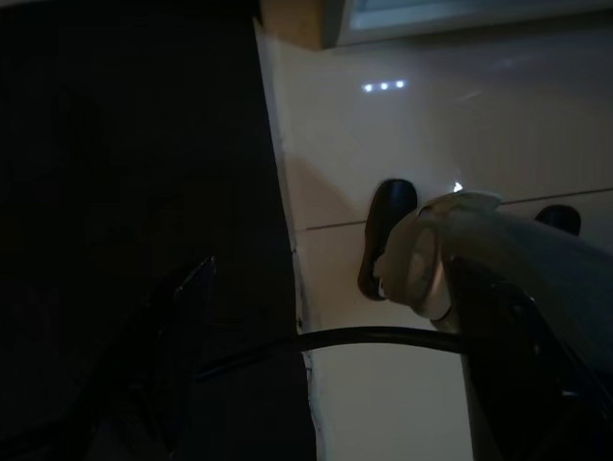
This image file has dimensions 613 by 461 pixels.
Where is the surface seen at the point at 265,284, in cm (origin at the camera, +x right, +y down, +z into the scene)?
(-6.0, 7.9, 58.2)

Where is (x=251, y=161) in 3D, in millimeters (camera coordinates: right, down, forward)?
(-80, -100, 571)

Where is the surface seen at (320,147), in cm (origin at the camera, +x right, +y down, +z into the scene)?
(2.2, -12.8, 60.3)

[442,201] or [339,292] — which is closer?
[442,201]

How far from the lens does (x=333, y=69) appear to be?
1.926ft

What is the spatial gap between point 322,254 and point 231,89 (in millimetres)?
281

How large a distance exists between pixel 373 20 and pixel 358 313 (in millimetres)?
426

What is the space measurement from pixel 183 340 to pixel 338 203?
1.762 ft

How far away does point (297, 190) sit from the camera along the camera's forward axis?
0.610 metres

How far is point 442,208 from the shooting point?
257 millimetres

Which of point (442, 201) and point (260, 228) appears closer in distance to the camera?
point (442, 201)

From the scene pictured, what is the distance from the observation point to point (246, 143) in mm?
566

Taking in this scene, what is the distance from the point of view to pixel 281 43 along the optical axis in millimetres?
577

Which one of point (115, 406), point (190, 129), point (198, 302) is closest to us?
point (115, 406)

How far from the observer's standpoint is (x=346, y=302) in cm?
63.9

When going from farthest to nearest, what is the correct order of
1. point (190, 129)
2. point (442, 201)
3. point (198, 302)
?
point (190, 129)
point (442, 201)
point (198, 302)

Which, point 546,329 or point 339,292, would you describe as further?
point 339,292

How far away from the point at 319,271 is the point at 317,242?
1.85 inches

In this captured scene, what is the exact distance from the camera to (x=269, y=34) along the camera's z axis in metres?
0.574

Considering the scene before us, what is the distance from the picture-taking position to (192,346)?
93 mm

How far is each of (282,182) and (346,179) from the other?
98mm

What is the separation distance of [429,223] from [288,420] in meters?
0.508

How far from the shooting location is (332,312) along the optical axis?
643 millimetres
